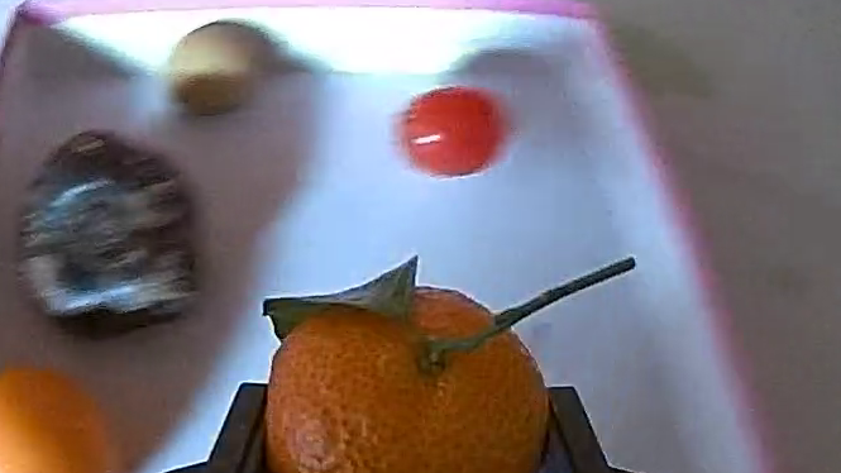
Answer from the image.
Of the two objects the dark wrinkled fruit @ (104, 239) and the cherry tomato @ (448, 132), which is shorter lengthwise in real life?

the cherry tomato

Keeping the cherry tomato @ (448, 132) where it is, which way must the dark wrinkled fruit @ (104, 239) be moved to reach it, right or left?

right

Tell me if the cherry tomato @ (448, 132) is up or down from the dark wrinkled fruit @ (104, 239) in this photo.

up

